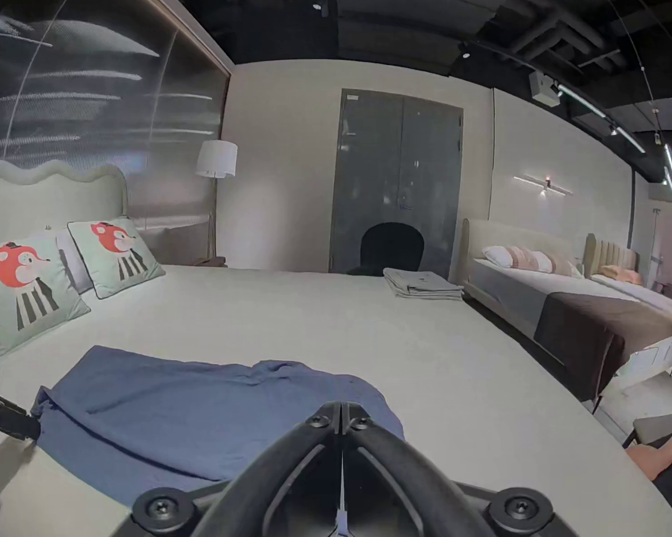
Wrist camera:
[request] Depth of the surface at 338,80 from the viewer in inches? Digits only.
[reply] 98
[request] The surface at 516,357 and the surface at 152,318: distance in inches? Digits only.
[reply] 41
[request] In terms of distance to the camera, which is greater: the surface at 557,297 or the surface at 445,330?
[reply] surface at 557,297
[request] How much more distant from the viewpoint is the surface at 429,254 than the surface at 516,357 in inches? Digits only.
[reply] 93
